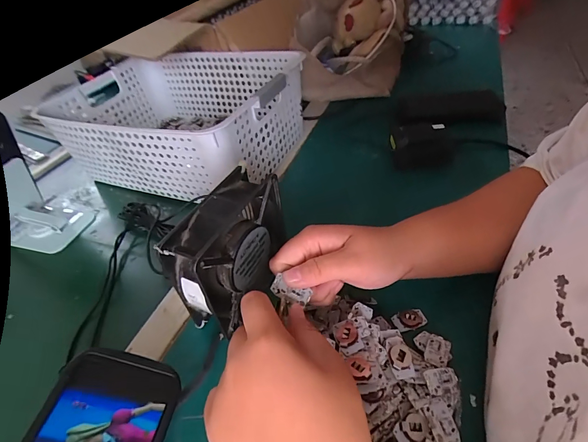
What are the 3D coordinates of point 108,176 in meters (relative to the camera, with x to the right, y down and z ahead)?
(-0.290, -0.070, 0.526)

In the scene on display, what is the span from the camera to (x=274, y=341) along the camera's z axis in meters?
0.183

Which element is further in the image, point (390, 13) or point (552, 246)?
point (390, 13)

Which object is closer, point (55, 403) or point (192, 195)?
point (55, 403)

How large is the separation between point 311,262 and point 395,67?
54.1 centimetres

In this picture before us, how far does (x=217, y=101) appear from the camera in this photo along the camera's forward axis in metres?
0.642

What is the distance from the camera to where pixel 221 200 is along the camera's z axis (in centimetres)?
28.1

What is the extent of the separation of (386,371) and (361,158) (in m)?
0.320

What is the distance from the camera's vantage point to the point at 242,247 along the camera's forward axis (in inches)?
11.36

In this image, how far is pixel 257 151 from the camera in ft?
1.479

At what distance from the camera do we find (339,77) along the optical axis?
57.0cm

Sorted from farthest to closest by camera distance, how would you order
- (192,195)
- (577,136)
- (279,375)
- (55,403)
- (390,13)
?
(390,13), (192,195), (577,136), (55,403), (279,375)

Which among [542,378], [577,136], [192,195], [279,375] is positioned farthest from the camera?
[192,195]

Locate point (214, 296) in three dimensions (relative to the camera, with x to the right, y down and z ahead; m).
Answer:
(-0.073, 0.068, 0.305)

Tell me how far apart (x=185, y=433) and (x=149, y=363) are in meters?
0.062

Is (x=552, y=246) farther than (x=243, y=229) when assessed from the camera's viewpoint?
No

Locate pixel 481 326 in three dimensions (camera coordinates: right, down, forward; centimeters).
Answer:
(19.3, 10.9, 34.4)

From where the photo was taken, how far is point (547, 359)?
20.2cm

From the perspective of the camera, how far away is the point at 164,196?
495 mm

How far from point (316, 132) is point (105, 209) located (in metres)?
0.354

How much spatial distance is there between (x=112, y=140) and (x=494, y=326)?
0.466 m

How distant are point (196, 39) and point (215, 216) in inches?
18.25

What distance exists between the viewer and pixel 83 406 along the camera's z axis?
23.7 cm
